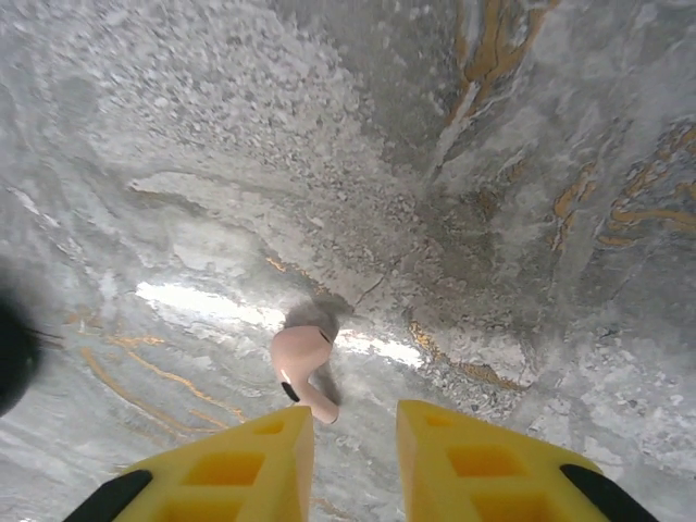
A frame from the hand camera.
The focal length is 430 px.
How far back from the lens is point (23, 370)?
[A] 13.3 cm [B] 7.3 cm [C] 4.0 cm
Answer:
A
Guess how far the bench at (522, 163) is from the lens.
[A] 20.5 cm [B] 9.5 cm
Answer:
B
5 cm — is point (524, 233) closer than that to the camera?
[A] Yes [B] No
Answer:
B
Find the depth of point (260, 183).
[A] 18.4 cm [B] 10.7 cm
Answer:
B
